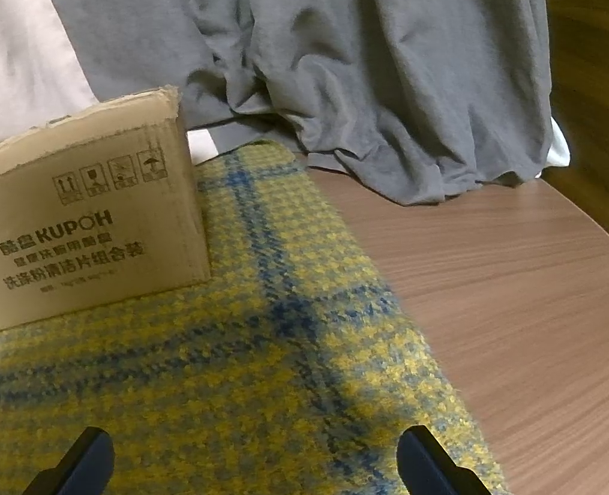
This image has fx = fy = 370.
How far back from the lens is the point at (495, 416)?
21.3 centimetres.

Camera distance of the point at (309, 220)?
39.4 centimetres.

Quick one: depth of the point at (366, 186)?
47.2 centimetres.

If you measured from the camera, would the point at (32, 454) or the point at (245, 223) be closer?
The point at (32, 454).

